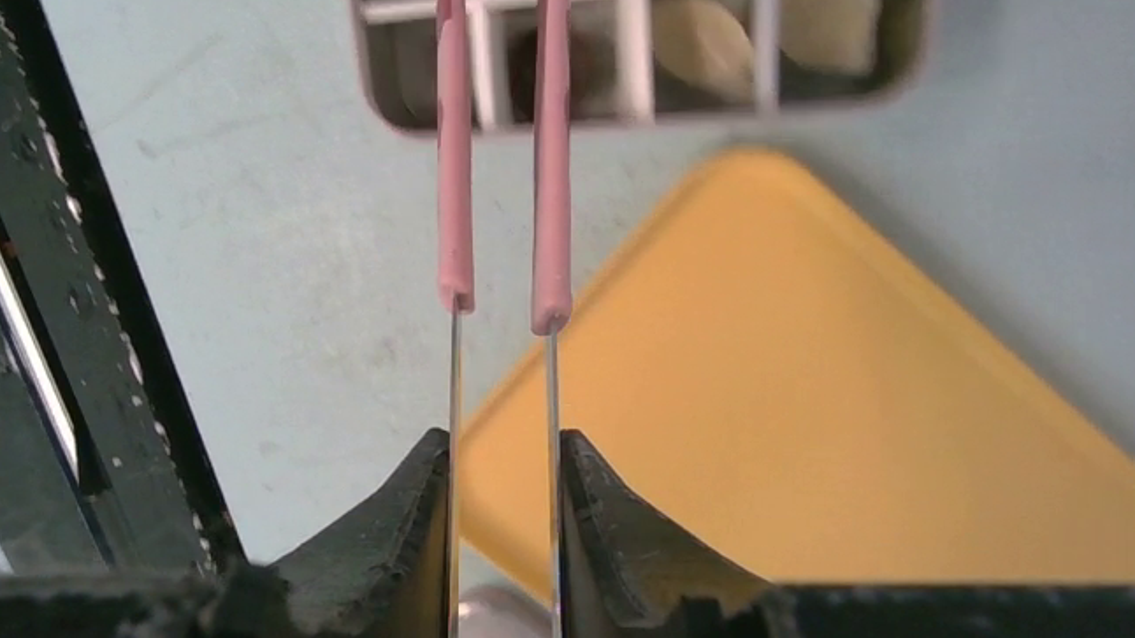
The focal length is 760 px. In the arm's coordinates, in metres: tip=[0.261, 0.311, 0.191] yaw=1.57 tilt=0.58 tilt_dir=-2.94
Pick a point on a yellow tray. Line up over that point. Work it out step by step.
Yellow tray: at (803, 403)
Spot straight below the gripper: (564, 261)
Gap right in the image: about 0.105 m
Gap up in the image: about -0.061 m
Image right, in the arm's axes = (cos(yaw), sin(yaw)) = (cos(1.57), sin(1.57)) = (0.001, 1.000)
Image up, in the arm's axes = (-sin(yaw), cos(yaw)) = (-1.000, 0.001)
Move = gap right * image right + gap up * image up = 0.105 * (0.001, 1.000) + (-0.061) * (-1.000, 0.001) = (0.061, 0.105) m
Target = tip + move = (0.261, 0.311) + (0.061, 0.105) = (0.322, 0.416) m
Length of the move = sqrt(0.061^2 + 0.105^2) = 0.121 m
Lined up before moving (within 0.02 m)? 0.121 >= 0.02, so no
